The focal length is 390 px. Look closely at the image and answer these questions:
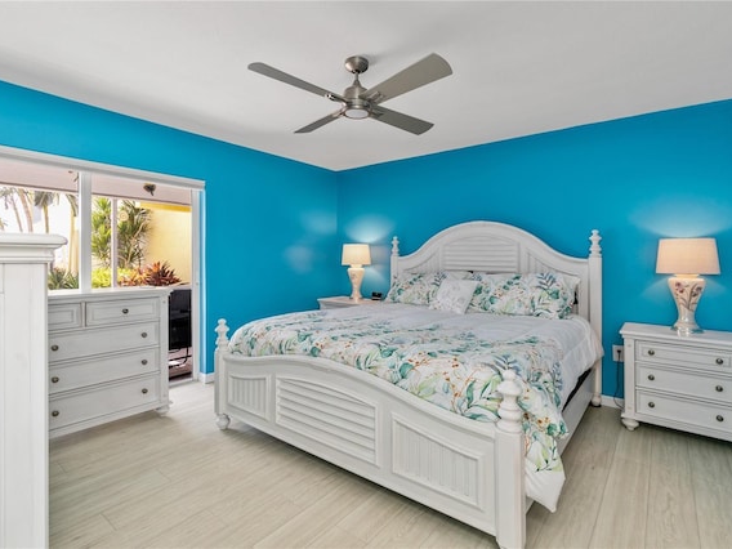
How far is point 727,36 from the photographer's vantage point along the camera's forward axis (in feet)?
6.72

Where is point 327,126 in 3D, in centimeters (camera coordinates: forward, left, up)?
(350, 34, 133)

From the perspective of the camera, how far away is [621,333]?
2821mm

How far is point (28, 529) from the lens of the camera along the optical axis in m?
1.07

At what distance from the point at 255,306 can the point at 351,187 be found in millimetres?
1980

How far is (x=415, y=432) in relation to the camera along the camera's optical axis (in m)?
1.84

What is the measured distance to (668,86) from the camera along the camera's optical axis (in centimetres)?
263

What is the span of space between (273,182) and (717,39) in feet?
12.2

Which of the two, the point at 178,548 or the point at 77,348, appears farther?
the point at 77,348

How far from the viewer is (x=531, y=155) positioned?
3.69 metres

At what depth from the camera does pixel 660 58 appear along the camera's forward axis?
2274mm

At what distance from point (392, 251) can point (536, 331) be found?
7.66 feet

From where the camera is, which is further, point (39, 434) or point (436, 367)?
point (436, 367)

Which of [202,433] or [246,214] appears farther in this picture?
[246,214]

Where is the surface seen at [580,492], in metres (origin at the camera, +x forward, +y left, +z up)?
(2.02, -1.11, -1.13)

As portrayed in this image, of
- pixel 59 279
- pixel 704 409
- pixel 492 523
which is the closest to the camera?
pixel 492 523

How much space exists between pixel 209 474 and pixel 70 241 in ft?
7.15

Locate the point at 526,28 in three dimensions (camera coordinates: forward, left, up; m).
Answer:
(2.00, -0.82, 1.26)

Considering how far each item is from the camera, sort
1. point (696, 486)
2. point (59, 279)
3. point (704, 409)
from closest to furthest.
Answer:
point (696, 486), point (704, 409), point (59, 279)

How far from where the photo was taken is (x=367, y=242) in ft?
16.2

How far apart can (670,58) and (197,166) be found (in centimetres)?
368

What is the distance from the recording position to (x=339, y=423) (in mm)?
2153

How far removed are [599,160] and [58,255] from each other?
4455 mm
